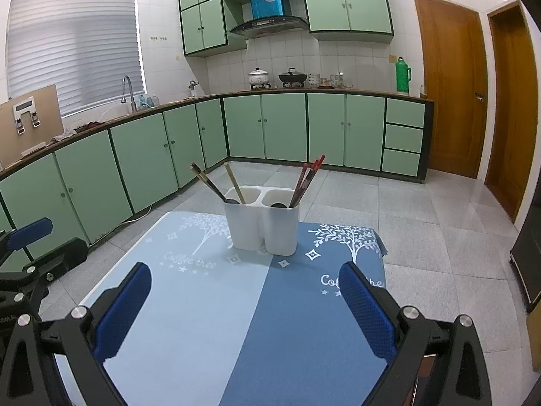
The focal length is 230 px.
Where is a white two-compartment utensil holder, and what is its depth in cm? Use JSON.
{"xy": [255, 220], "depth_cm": 44.9}
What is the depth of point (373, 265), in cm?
39.9
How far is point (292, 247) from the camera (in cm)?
45.7
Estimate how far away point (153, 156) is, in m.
1.680
